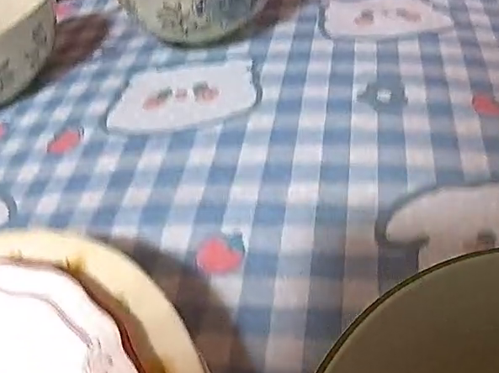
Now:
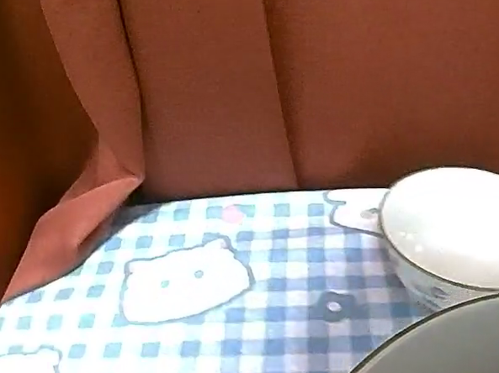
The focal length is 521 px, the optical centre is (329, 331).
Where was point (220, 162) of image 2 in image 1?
out of view
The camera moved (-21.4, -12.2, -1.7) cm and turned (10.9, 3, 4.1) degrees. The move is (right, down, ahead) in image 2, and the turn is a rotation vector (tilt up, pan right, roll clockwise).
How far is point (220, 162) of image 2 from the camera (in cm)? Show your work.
Same point in image 1: out of view, so can't triangulate
Depth by eye ~ 40.9 cm
